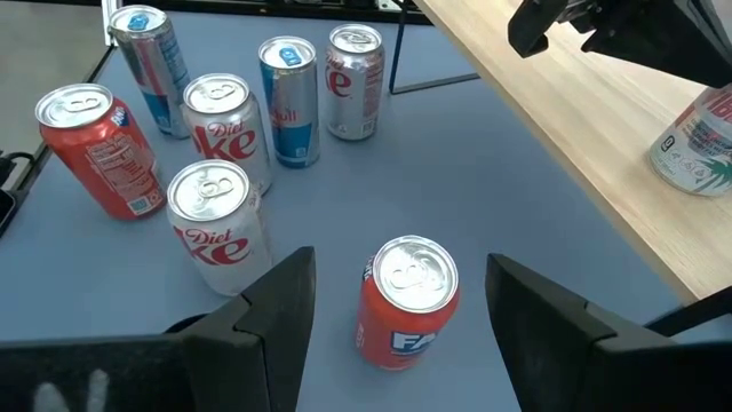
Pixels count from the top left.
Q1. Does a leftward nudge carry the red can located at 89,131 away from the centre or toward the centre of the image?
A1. away from the centre

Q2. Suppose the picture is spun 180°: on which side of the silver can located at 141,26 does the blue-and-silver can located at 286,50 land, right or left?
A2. left

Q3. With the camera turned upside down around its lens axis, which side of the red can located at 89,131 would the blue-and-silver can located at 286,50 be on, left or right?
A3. left

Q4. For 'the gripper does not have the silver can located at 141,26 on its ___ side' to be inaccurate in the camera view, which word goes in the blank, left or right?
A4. left

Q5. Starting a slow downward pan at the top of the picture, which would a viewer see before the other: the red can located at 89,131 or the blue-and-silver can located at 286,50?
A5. the blue-and-silver can

